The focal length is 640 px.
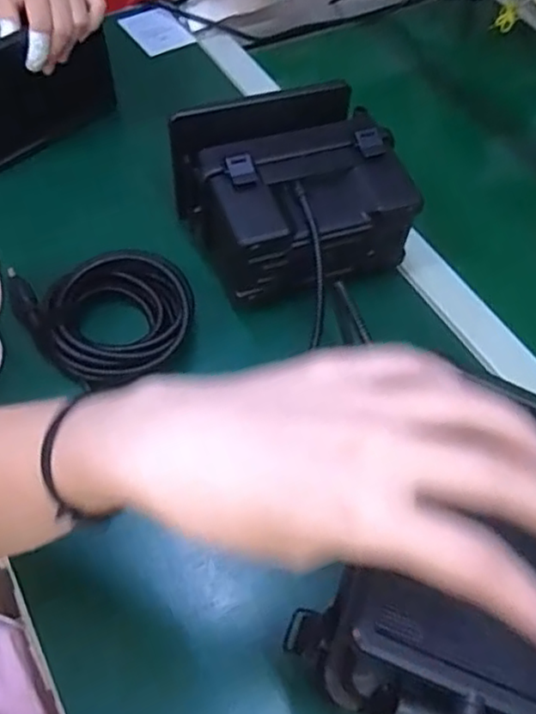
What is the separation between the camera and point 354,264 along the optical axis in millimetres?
563

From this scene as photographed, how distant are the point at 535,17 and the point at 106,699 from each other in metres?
0.91

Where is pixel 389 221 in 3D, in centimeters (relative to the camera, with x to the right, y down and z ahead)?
(9.9, -11.1, 52.3)

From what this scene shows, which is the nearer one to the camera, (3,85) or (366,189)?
(366,189)

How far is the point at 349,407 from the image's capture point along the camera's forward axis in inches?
9.11

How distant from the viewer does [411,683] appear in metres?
0.30

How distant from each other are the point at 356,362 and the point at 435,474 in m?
0.05

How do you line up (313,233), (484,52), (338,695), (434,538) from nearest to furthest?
(434,538) < (338,695) < (313,233) < (484,52)

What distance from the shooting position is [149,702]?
41.1 cm

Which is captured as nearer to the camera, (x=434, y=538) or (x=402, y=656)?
(x=434, y=538)

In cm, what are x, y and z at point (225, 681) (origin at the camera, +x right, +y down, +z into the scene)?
(-2.7, 20.9, 41.9)

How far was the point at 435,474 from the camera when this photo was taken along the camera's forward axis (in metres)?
0.22

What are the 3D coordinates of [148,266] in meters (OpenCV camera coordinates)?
(-0.103, -0.078, 0.551)

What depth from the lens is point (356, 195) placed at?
1.707 ft

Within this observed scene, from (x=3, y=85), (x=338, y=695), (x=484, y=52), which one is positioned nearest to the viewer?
(x=338, y=695)

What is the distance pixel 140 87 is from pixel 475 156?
505 mm

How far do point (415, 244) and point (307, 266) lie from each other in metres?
0.12

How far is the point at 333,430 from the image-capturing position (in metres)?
0.22

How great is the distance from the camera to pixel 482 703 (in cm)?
27.8

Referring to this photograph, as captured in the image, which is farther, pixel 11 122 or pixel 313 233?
pixel 11 122

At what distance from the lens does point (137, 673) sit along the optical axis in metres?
0.42

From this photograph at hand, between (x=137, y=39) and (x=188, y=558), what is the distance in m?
0.62

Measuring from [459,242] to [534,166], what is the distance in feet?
0.51
